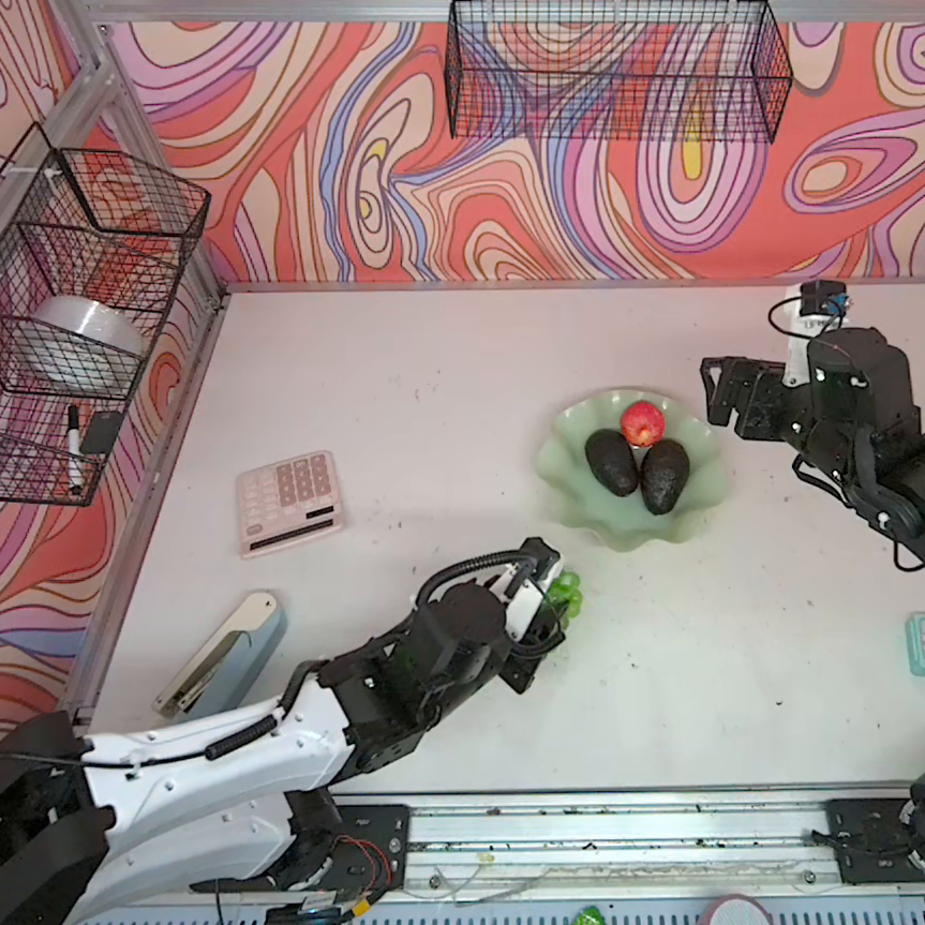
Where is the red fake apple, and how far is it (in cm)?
(643, 424), 98.3 cm
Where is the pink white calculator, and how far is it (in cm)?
(303, 501), 96.9 cm
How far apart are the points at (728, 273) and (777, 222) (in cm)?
11.9
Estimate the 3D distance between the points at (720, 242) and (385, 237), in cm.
52.1
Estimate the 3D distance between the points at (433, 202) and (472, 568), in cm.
70.6
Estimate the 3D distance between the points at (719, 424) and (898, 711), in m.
0.401
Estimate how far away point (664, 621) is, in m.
0.900
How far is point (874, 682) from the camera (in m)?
0.855
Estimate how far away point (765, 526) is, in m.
0.977
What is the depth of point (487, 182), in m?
1.140
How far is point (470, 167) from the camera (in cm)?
112.0
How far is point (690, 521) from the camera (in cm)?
95.7
